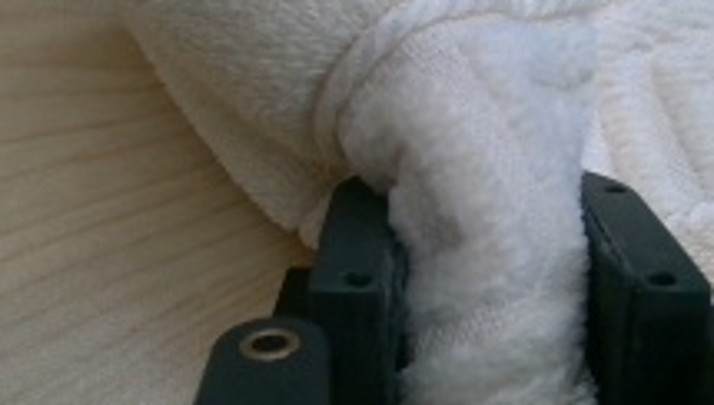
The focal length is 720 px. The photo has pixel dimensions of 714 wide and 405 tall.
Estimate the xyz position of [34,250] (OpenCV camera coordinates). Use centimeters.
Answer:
(-5.3, 0.8, 12.2)

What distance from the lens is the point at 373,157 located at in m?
0.086

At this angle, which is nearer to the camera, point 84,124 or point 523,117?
point 523,117

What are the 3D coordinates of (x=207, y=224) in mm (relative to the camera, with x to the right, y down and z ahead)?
(-27, 4, 134)

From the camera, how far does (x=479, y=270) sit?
7.5 cm

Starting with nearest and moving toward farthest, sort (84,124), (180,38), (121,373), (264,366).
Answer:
(264,366), (180,38), (121,373), (84,124)

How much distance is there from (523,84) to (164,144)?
8.0 centimetres

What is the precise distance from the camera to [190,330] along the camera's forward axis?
0.122m

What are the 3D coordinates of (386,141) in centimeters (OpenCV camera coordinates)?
(0.4, -0.7, 8.3)

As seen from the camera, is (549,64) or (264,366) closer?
(264,366)

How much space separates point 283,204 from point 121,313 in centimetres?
3.2

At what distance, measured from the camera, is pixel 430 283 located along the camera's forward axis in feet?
0.260

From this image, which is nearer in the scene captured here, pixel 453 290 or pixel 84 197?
pixel 453 290

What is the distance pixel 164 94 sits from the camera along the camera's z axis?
14.6 centimetres

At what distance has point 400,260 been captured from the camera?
8.3 cm

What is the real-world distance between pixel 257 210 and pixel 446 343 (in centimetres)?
7.0

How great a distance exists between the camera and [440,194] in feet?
0.258

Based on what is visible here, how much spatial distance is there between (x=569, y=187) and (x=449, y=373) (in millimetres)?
27

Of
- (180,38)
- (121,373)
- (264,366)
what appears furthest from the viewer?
(121,373)

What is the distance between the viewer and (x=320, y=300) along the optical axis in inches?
2.92

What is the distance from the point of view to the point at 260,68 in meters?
0.086

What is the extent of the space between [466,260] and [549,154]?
0.057ft
